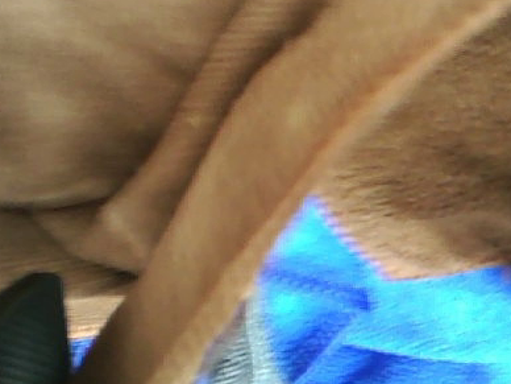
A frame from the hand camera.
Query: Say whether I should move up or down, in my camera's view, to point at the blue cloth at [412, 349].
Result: Down
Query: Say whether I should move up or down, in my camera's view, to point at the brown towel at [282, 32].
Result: Up
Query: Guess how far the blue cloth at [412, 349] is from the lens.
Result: 15.3 centimeters
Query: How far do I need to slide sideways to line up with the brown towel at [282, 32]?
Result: 0.3 centimeters left
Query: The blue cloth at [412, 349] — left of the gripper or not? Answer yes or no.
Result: No
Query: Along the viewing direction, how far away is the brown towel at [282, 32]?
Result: 10.6 centimeters
